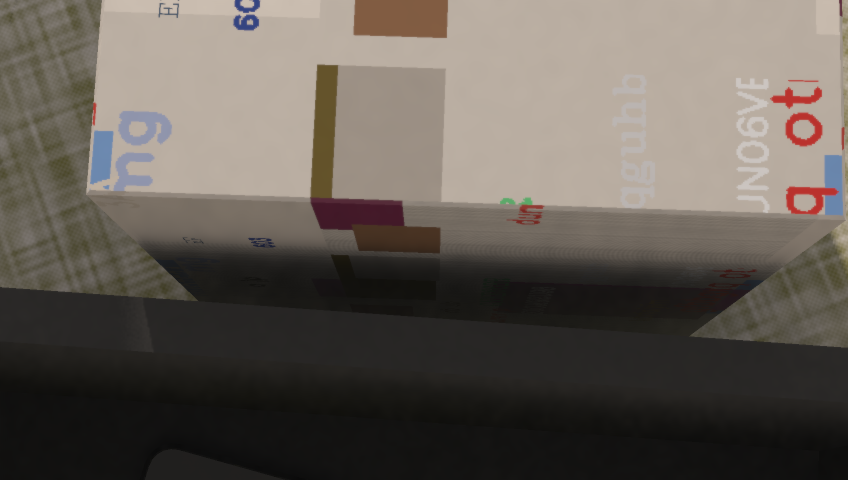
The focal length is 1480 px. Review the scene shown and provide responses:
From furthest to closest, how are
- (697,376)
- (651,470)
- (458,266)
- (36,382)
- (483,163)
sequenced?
(651,470), (36,382), (458,266), (697,376), (483,163)

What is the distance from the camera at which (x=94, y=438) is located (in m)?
0.495

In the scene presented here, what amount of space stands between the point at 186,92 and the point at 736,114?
110mm

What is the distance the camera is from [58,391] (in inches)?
18.84

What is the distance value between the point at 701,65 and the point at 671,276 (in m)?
0.080

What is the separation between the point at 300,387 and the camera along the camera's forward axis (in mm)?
395

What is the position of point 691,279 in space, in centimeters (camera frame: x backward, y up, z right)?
(-36.7, -1.0, 6.6)

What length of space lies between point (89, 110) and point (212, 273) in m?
0.158

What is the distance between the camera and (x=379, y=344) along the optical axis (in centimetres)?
33.2

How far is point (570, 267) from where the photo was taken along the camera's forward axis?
1.171 feet

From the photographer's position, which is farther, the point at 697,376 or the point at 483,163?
the point at 697,376

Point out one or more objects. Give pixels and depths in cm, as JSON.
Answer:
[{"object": "box", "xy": [473, 152], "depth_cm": 29.5}]

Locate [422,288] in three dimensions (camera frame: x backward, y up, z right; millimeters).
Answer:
(-397, -13, 0)

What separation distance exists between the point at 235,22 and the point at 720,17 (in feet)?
0.323

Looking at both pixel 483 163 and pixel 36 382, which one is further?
pixel 36 382

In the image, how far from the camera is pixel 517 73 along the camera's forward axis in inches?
11.74

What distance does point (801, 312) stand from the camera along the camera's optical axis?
50.4 centimetres

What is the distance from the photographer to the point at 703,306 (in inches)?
16.15
